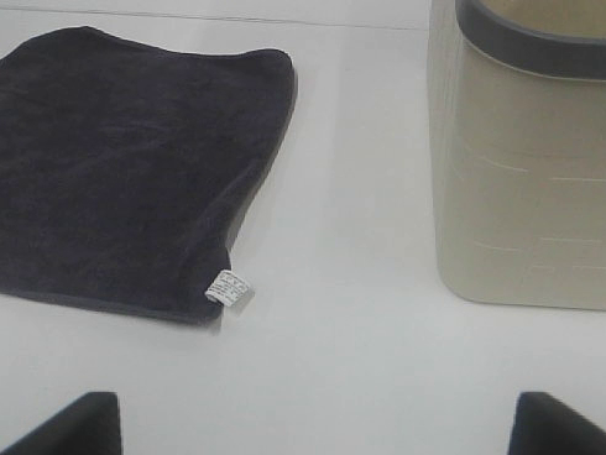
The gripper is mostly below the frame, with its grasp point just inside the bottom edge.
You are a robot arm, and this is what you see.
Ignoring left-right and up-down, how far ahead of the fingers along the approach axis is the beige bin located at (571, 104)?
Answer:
19.6 centimetres.
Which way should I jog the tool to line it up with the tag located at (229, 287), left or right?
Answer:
Left.
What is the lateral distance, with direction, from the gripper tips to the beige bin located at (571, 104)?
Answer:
12.3 centimetres right.
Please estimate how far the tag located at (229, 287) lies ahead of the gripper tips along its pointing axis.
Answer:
30.0 centimetres.
